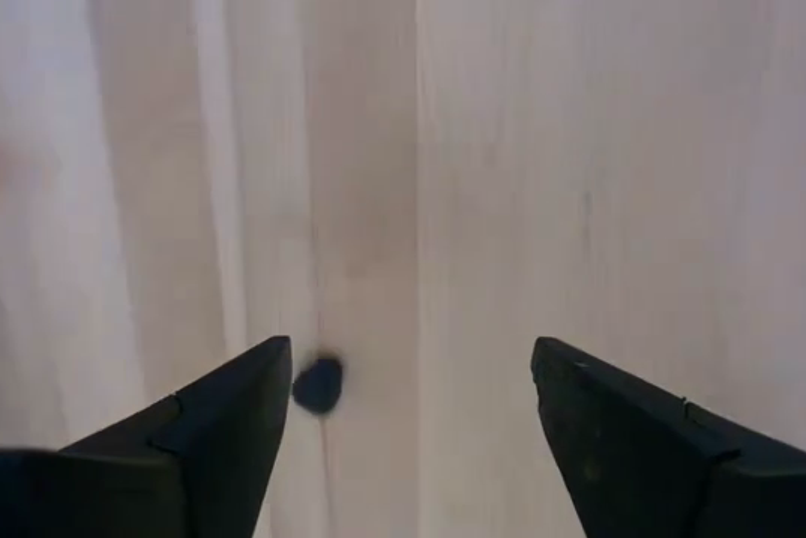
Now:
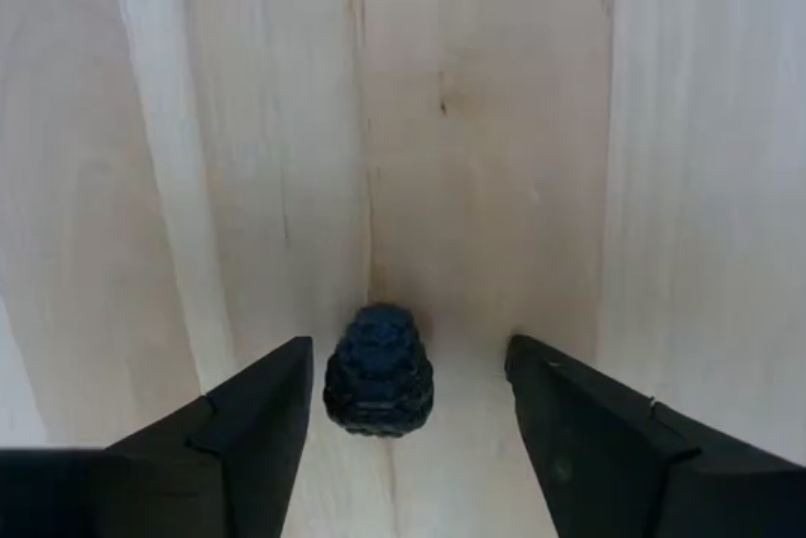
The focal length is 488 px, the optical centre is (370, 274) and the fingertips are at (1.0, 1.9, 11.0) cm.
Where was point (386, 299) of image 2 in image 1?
[328, 357]
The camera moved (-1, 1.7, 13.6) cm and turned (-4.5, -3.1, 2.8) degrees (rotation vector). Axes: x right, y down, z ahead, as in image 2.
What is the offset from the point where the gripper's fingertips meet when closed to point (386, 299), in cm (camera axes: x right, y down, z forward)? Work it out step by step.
In image 1: (328, 357)
Lens distortion: small, but the point shifts too little to triangulate reliably
Depth by eye ≈ 10.7 cm
Right of the camera = (x − centre x) × depth / focal length = (386 − 370) × 10.7 / 488 = 0.4 cm
Down from the camera = (y − centre y) × depth / focal length = (299 − 274) × 10.7 / 488 = 0.5 cm
From the fingertips = (right, down, depth) − fingertips = (0.4, 0.5, 10.7) − (1.0, 1.9, 11.0) = (-0.6, -1.4, -0.3) cm
Between the fingers? maybe
